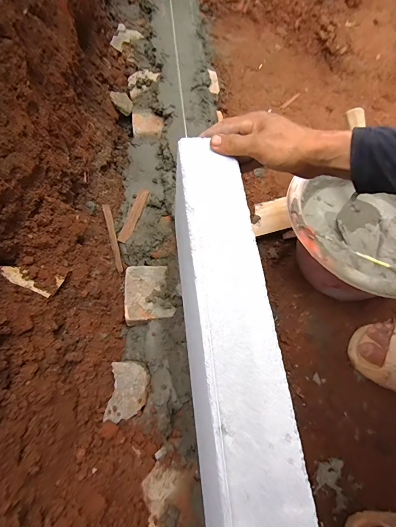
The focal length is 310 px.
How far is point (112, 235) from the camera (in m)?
0.592
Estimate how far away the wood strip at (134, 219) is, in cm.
62.4
